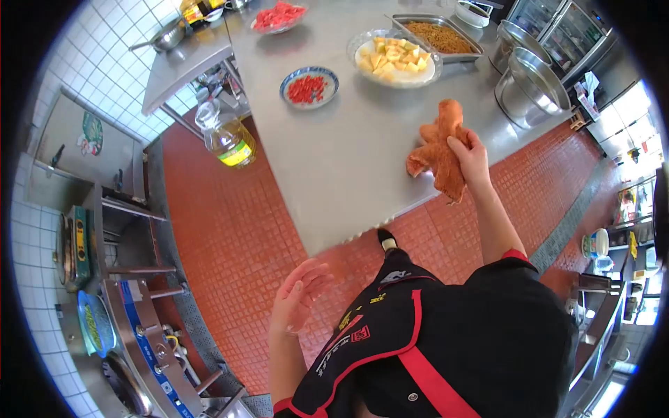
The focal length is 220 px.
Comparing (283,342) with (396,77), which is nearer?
(283,342)

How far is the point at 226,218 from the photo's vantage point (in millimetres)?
1372

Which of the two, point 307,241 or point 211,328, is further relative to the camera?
point 211,328

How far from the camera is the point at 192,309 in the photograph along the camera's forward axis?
1.298 metres

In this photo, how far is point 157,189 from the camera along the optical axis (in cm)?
147.3

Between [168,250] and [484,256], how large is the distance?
6.520 feet

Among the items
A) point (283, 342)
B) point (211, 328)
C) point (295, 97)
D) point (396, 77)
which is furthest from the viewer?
point (211, 328)

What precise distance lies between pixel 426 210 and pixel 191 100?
9.167 feet

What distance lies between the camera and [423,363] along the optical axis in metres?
0.171

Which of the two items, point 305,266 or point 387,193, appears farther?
point 387,193

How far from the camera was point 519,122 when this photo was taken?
21.27 inches

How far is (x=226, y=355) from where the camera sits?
1247mm

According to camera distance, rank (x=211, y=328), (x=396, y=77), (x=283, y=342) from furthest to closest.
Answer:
(x=211, y=328)
(x=396, y=77)
(x=283, y=342)

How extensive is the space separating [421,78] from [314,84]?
319 mm

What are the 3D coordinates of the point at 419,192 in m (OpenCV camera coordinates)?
(0.226, -0.072, 0.574)

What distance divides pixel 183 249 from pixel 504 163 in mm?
2643

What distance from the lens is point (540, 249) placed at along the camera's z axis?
1.193 m

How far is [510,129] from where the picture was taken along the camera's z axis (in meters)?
0.561

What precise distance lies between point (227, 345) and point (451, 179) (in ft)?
5.667

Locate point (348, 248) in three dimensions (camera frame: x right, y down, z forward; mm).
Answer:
(55, 181, 1278)

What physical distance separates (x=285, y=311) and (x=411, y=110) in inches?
25.72

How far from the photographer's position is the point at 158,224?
1.378 m

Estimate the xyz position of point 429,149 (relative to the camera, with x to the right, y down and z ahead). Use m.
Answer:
(0.183, -0.140, 0.396)
